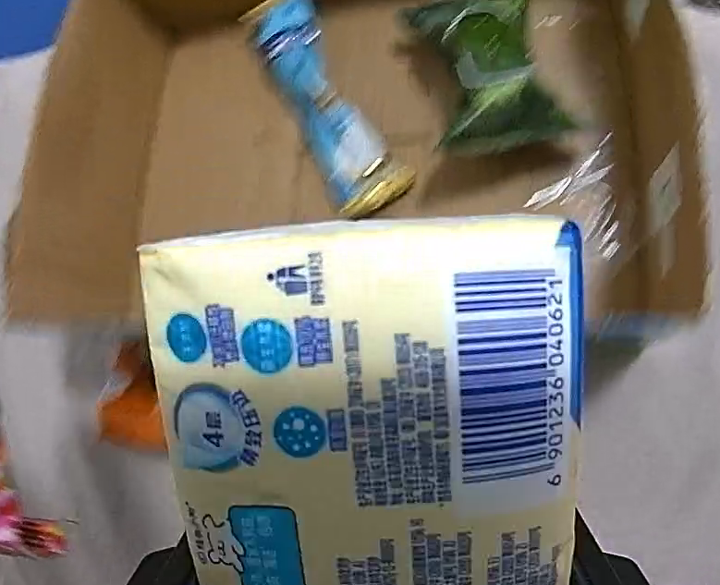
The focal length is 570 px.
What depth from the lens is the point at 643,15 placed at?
227 mm

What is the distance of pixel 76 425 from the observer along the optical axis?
347 mm

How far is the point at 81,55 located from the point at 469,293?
350 mm

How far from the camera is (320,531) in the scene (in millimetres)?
78

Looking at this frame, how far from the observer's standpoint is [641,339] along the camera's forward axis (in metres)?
0.262

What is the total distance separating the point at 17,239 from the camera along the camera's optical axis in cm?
27.6

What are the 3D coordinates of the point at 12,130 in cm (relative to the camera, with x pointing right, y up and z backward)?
(-31.7, 15.6, -43.8)

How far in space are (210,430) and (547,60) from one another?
0.304 meters

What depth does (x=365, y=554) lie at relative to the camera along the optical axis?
0.078 meters

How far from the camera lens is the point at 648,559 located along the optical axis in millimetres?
236

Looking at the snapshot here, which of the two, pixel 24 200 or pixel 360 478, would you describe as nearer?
pixel 360 478

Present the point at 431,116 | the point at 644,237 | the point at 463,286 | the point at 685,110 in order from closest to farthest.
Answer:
the point at 463,286 → the point at 685,110 → the point at 644,237 → the point at 431,116

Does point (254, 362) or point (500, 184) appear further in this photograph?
point (500, 184)

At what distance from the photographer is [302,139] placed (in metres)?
0.341

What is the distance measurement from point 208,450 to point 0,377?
0.397 metres

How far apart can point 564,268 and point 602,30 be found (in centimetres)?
29.7

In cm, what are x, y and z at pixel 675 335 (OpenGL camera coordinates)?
(15.9, -1.8, -25.8)

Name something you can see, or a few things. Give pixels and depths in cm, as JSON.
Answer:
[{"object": "yellow tissue pack", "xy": [382, 466], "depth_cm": 7.7}, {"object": "box", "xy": [68, 95], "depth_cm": 31.2}]
